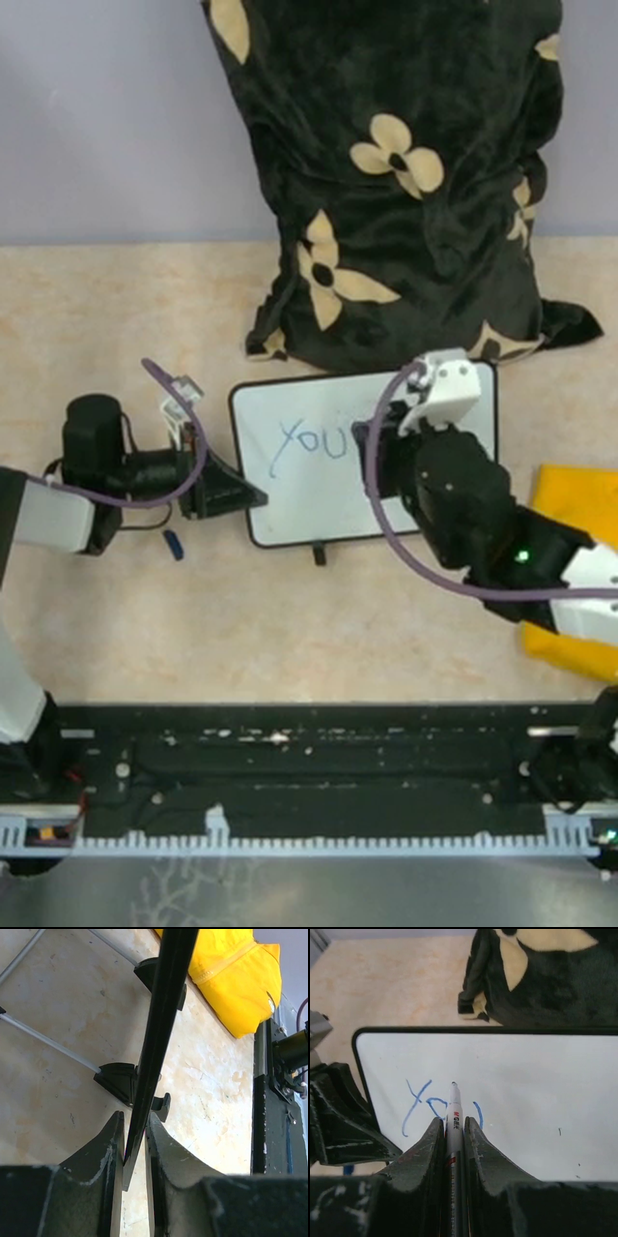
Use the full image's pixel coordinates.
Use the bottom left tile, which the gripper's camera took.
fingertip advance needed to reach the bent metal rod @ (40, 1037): 8.0 centimetres
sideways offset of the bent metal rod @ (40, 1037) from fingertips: 7.1 centimetres left
